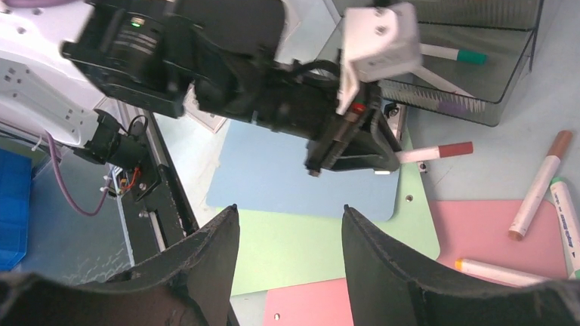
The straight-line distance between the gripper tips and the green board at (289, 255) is 28.5 centimeters.
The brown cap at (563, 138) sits 31.9 centimeters from the camera.
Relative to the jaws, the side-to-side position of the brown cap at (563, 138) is 26.9 centimeters right.
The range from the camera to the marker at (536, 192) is 31.2 centimeters.
